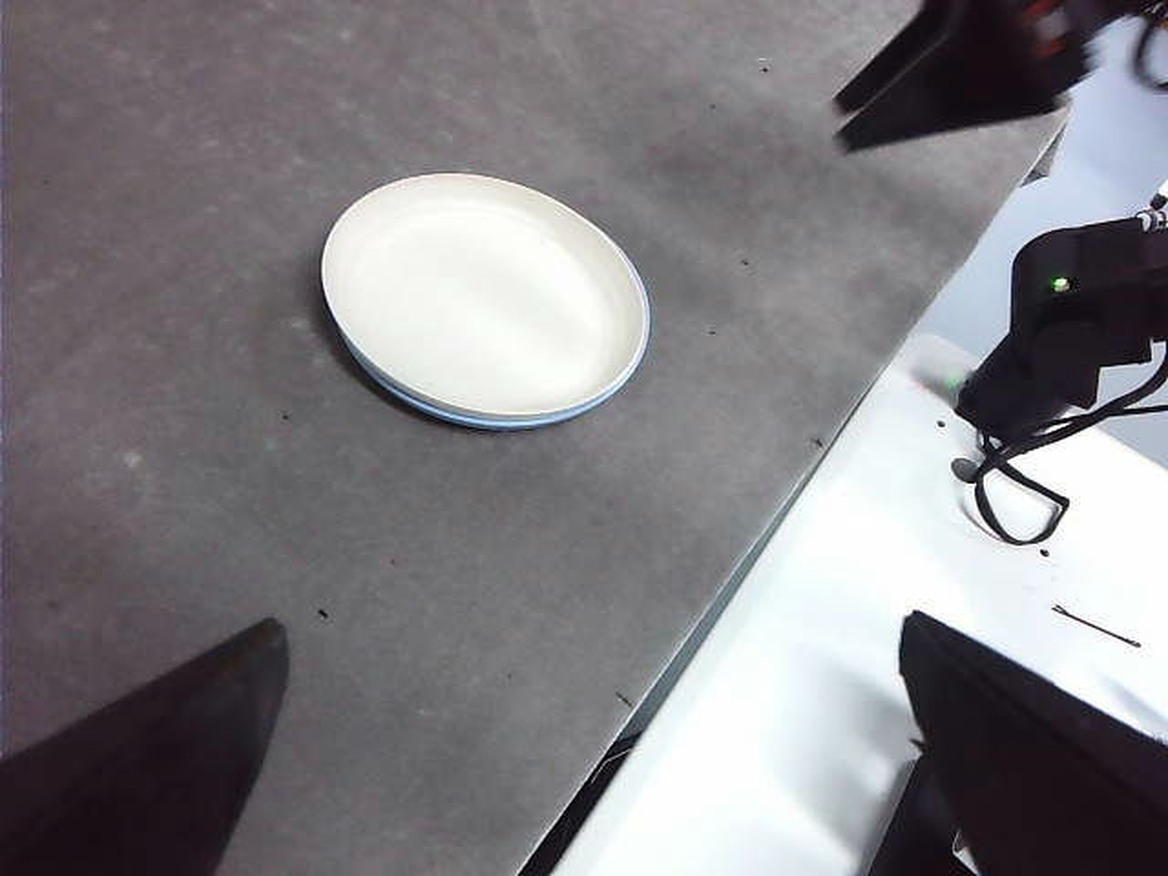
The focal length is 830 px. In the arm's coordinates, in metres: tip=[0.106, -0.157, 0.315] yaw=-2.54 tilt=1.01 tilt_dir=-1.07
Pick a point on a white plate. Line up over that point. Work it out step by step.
White plate: pixel (484, 294)
Going straight down, the gripper lands: below the picture
Gap right in the picture ≈ -0.035 m
Gap up in the picture ≈ 0.354 m
Picture right, in the arm's axes = (cos(yaw), sin(yaw)) = (cos(-2.54), sin(-2.54)) = (-0.824, -0.566)
Picture up, in the arm's axes = (-sin(yaw), cos(yaw)) = (0.566, -0.824)
Move = gap right × picture right + gap up × picture up = -0.035 × (-0.824, -0.566) + 0.354 × (0.566, -0.824) = (0.229, -0.272) m
Goal = tip + move = (0.106, -0.157) + (0.229, -0.272) = (0.335, -0.429) m
Length of the move = √(0.229² + (-0.272)²) = 0.356 m
Lined up before the move (within 0.02 m)? 0.356 ≥ 0.02, so no
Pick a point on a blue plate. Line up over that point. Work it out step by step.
Blue plate: pixel (479, 413)
Going straight down, the gripper lands: below the picture
Gap right in the picture ≈ -0.030 m
Gap up in the picture ≈ 0.250 m
Picture right, in the arm's axes = (cos(yaw), sin(yaw)) = (cos(-2.54), sin(-2.54)) = (-0.824, -0.566)
Picture up, in the arm's axes = (-sin(yaw), cos(yaw)) = (0.566, -0.824)
Move = gap right × picture right + gap up × picture up = -0.030 × (-0.824, -0.566) + 0.250 × (0.566, -0.824) = (0.166, -0.189) m
Goal = tip + move = (0.106, -0.157) + (0.166, -0.189) = (0.272, -0.346) m
Length of the move = √(0.166² + (-0.189)²) = 0.252 m
Lined up before the move (within 0.02 m)? 0.252 ≥ 0.02, so no
